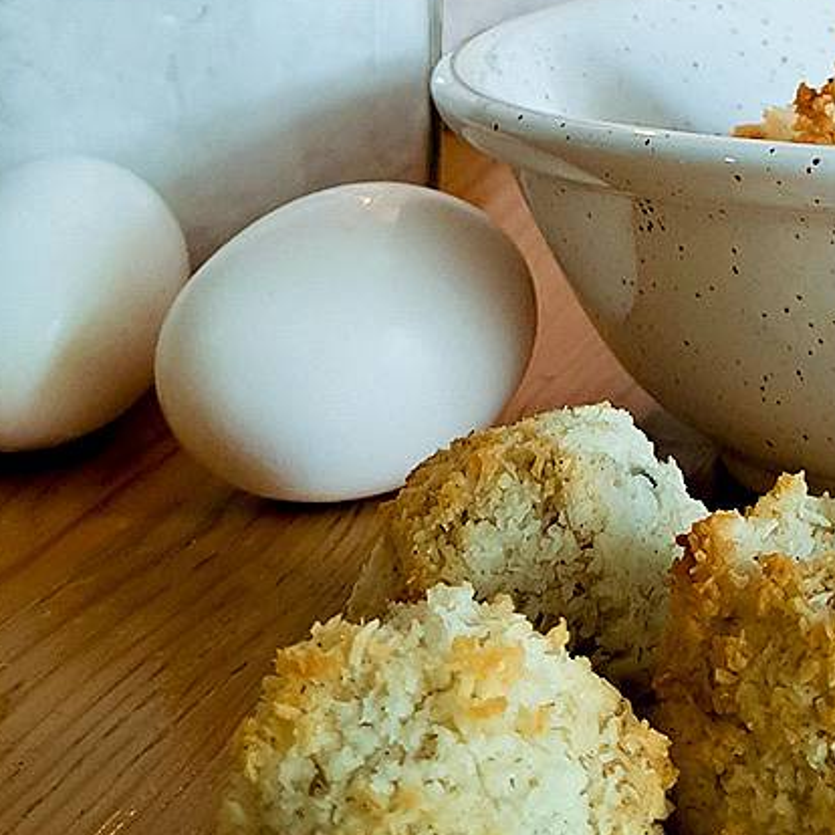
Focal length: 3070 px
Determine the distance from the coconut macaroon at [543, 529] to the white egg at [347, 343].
7.1cm
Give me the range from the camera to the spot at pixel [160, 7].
52.5cm
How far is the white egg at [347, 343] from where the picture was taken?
46.0cm
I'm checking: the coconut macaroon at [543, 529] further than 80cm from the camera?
no
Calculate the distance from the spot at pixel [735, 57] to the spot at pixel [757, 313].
12.0cm
